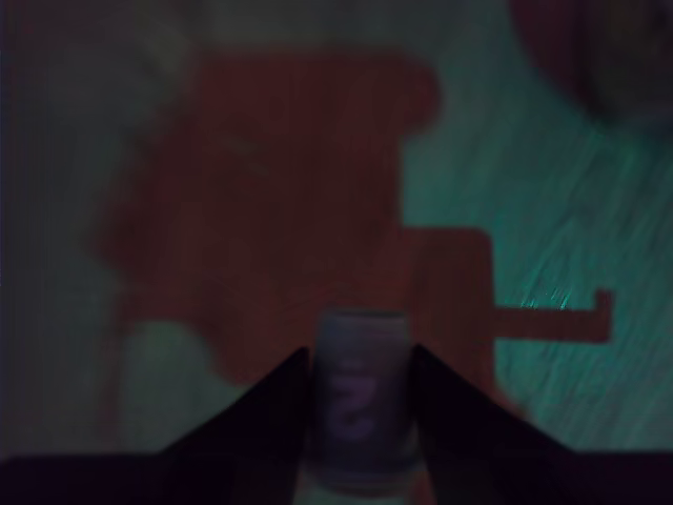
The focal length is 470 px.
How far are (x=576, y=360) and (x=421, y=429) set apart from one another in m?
0.091

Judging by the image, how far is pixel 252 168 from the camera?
19.0 cm

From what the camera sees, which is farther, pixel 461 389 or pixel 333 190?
pixel 333 190

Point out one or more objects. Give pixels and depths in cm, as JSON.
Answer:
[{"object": "pale capsule", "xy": [359, 396], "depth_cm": 12.1}, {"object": "dim bench", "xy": [547, 210], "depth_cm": 16.9}]

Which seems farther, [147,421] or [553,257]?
[147,421]

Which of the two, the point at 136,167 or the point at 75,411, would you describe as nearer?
the point at 136,167

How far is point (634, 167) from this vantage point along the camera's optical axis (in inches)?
6.34

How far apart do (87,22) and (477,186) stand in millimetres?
170

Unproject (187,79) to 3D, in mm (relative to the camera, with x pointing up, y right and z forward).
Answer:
(71, -60, 190)

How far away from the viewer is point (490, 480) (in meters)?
0.071

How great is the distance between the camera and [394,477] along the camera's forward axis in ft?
0.386

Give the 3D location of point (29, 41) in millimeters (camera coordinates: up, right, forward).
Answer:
(92, -132, 202)

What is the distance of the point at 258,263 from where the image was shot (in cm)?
19.5

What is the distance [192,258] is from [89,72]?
3.46 inches

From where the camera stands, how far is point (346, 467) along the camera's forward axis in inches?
4.63

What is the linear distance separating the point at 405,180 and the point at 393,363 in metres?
0.078

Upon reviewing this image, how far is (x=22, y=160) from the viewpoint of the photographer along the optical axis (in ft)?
0.693

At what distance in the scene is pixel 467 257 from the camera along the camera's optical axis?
0.580 feet
